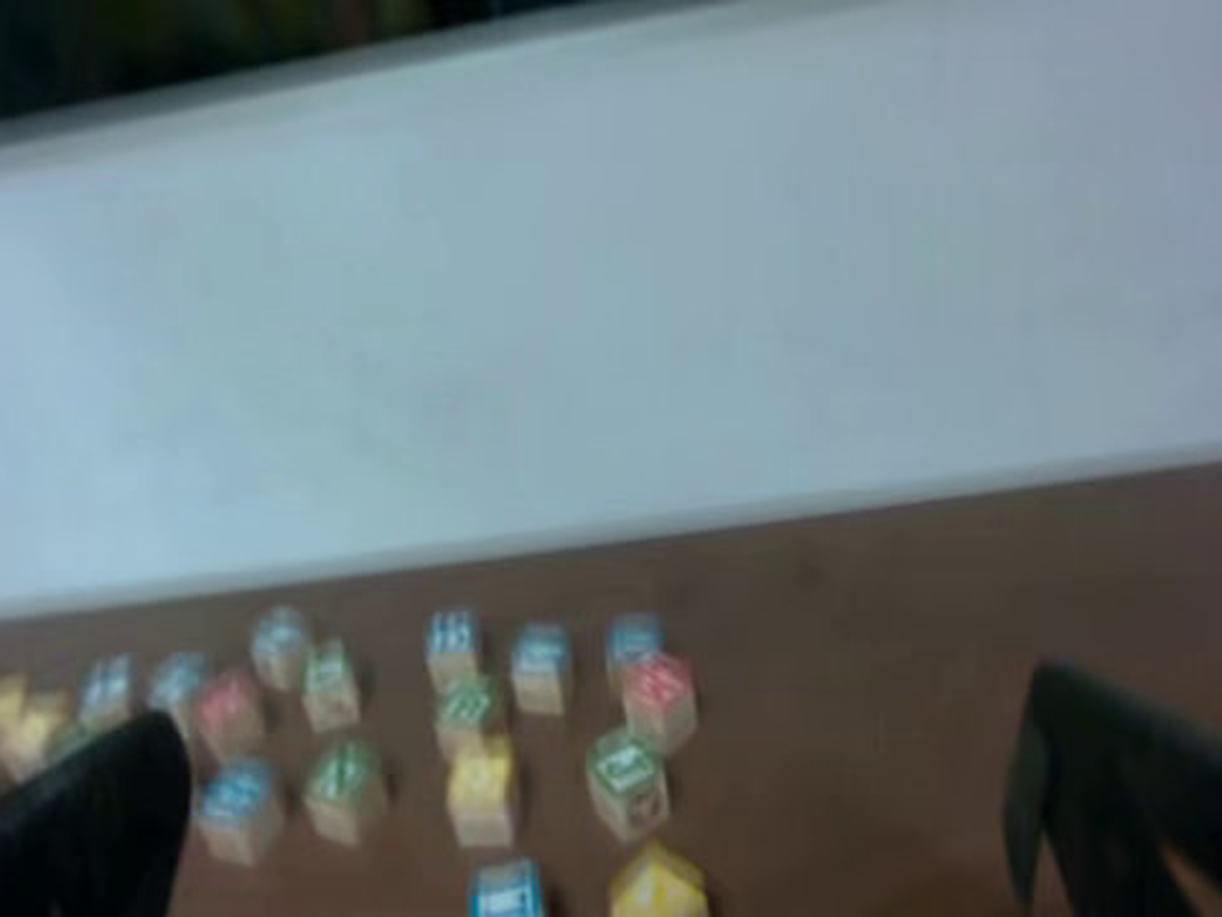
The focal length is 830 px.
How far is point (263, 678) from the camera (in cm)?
57.6
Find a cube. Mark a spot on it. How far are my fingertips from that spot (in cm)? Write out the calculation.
Where the fingertips would meet: pixel (576, 758), depth ≈ 9.5 cm
Cube: pixel (622, 762), depth ≈ 41.4 cm
Ahead = object depth − fingertip depth = 41.4 − 9.5 = 31.9 cm
Right of the fingertips ≈ 2.3 cm
Down from the fingertips ≈ 12.0 cm
Total distance = √(ahead² + right² + down²) = √(31.9² + 2.3² + 12.0²) = 34.2 cm
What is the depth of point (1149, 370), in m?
0.606
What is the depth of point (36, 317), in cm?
61.9
